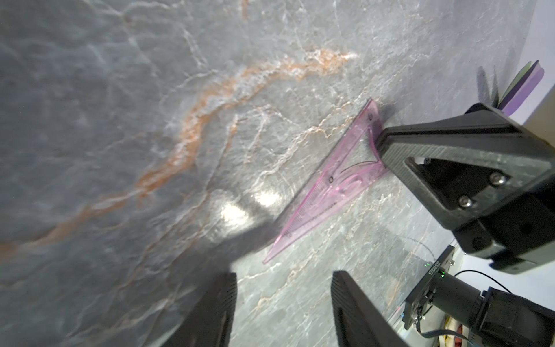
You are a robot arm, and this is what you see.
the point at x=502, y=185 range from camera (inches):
4
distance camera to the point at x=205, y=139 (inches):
3
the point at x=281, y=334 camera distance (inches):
5
